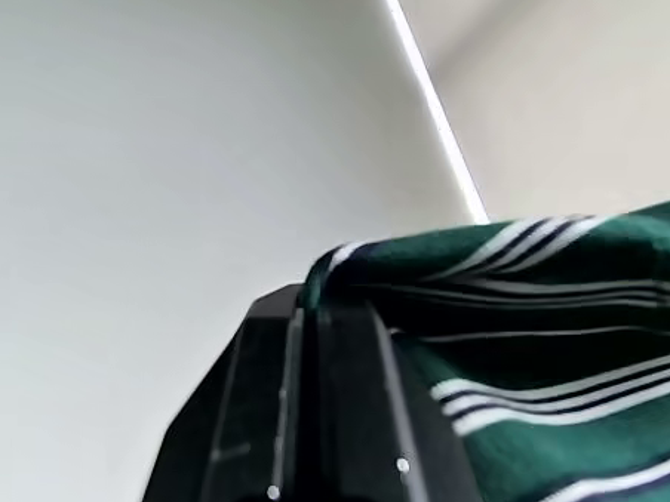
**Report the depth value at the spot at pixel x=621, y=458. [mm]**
About 92 millimeters.

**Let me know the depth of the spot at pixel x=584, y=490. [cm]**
About 8.1 centimeters.

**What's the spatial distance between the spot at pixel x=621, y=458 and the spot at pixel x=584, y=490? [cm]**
About 1.7 centimeters.

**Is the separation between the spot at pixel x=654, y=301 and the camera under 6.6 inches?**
Yes.

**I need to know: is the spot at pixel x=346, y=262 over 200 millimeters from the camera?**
No.

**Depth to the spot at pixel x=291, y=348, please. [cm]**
About 6.9 centimeters.

